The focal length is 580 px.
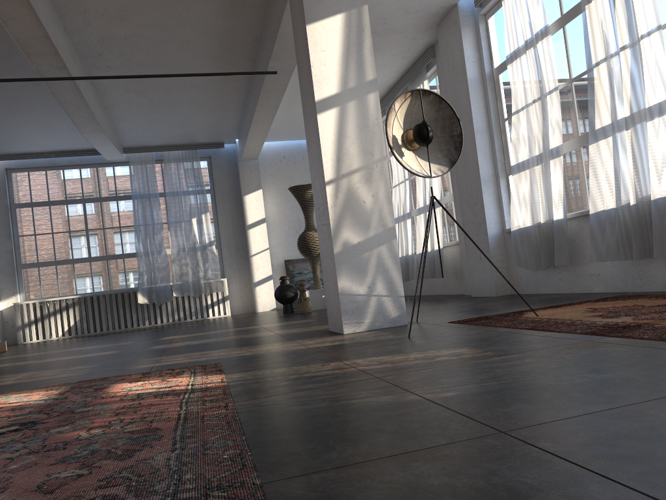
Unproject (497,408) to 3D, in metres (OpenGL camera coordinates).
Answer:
(0.43, -0.44, -1.75)

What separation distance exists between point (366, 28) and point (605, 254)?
306 centimetres

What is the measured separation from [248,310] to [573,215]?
8.91 metres

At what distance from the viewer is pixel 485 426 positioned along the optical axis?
1574mm

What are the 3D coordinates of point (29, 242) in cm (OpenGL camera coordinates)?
(-702, 43, -1232)

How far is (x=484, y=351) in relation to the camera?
116 inches

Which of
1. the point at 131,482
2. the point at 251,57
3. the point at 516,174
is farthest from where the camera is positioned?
the point at 251,57

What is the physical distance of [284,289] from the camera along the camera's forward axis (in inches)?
412

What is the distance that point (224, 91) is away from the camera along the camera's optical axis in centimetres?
997

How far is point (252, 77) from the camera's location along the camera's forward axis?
374 inches

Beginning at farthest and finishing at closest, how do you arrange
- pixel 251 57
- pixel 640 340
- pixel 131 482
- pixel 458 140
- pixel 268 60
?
pixel 251 57 → pixel 268 60 → pixel 458 140 → pixel 640 340 → pixel 131 482

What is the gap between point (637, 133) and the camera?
16.8 ft

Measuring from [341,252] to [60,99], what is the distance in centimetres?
559

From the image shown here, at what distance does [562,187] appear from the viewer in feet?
20.4

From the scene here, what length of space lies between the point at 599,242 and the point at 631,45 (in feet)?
5.92

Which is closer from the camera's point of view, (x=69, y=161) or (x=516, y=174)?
(x=516, y=174)

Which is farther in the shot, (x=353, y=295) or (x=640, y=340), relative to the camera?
(x=353, y=295)

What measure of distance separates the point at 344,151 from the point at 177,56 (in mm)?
4586

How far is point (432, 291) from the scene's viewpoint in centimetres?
1060

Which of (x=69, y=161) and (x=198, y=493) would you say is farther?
(x=69, y=161)

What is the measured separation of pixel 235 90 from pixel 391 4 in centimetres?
357

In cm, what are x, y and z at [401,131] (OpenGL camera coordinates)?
(36, 108, -476)

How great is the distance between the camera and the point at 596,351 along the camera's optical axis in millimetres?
2535
